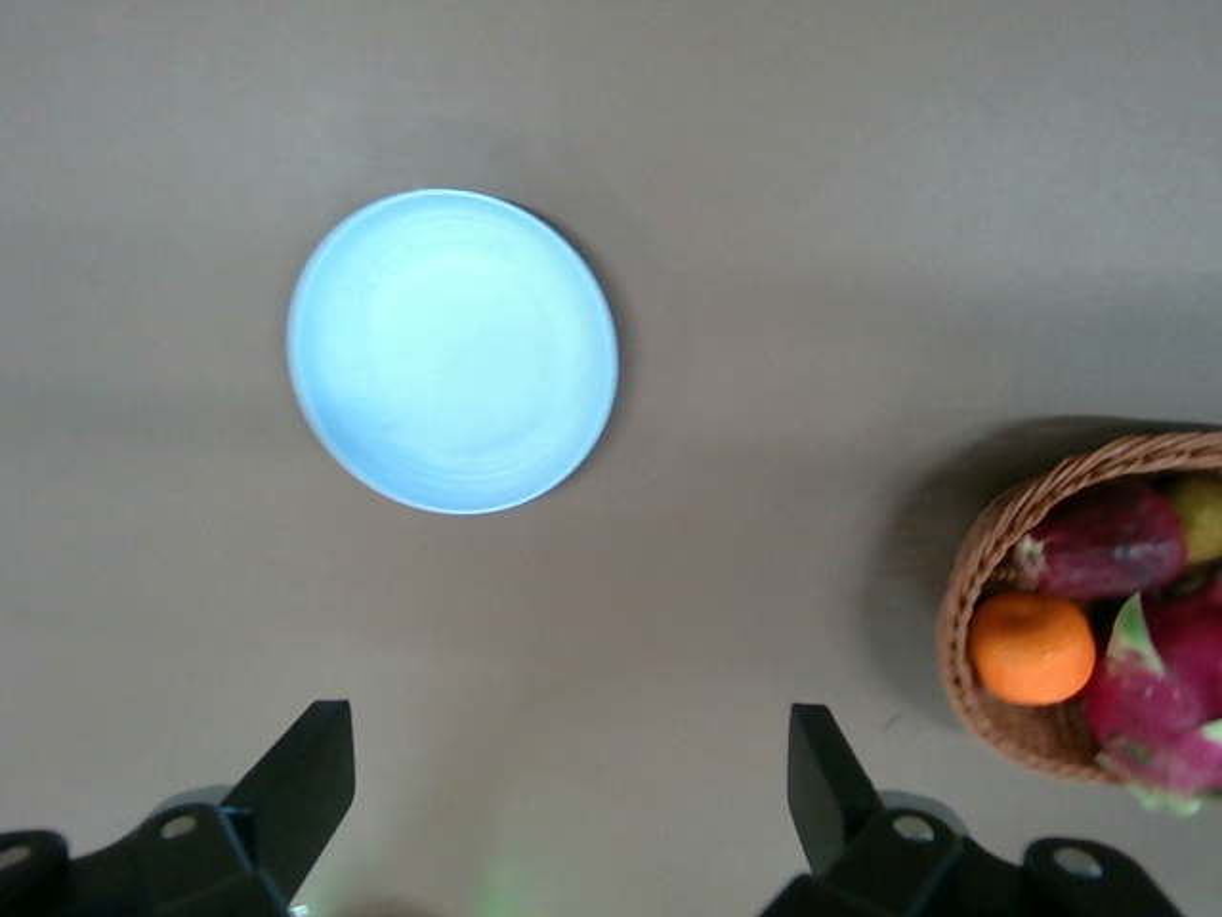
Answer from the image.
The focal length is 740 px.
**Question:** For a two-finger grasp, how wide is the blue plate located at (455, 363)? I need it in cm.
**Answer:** approx. 20.0 centimetres

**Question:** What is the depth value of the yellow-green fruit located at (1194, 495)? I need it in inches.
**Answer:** approx. 16.8 inches

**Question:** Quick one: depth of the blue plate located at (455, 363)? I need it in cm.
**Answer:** approx. 47.0 centimetres

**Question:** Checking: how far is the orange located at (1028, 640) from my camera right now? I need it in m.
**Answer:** approx. 0.440 metres

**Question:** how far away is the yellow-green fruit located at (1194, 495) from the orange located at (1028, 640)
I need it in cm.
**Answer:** approx. 12.6 centimetres

